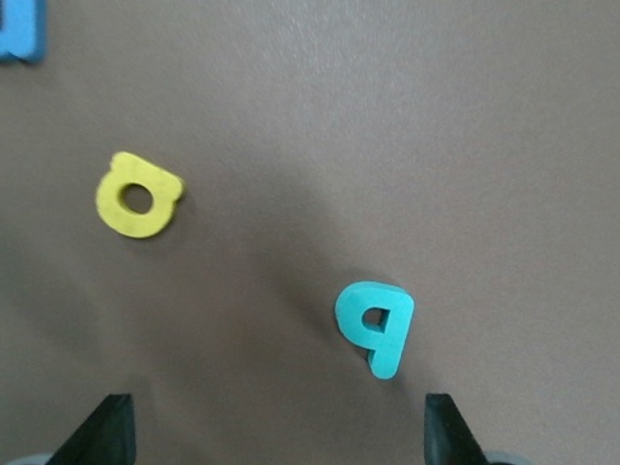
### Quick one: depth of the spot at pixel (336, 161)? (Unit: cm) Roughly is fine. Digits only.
17

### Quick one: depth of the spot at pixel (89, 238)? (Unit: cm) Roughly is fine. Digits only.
17

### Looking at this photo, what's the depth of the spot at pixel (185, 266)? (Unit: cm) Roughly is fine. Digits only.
17

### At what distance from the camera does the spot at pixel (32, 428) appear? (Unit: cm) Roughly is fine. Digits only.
18

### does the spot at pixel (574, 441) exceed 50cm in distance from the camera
No.

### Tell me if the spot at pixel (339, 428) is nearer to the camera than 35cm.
Yes.

